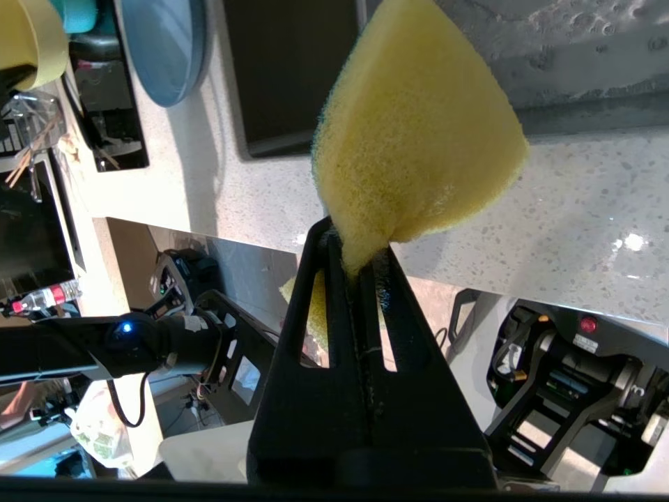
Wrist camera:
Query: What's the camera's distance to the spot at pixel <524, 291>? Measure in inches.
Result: 11.6 inches
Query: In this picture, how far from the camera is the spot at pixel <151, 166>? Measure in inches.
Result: 28.3 inches
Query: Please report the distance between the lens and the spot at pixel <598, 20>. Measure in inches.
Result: 15.8 inches
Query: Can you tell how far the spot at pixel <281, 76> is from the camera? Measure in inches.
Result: 21.2 inches
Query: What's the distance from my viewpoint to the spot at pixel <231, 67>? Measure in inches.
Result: 19.7 inches
